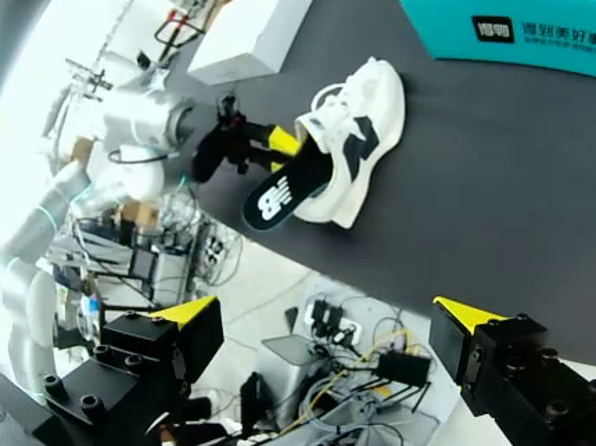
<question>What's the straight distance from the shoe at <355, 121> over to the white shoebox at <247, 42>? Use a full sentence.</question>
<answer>The vector from the shoe at <355, 121> to the white shoebox at <247, 42> has a length of 0.419 m.</answer>
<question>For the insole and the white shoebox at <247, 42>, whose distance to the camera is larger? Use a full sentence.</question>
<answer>For the insole versus the white shoebox at <247, 42>, the deeper object is the white shoebox.</answer>
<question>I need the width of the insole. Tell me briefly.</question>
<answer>Edge to edge, the insole spans 0.050 m.</answer>
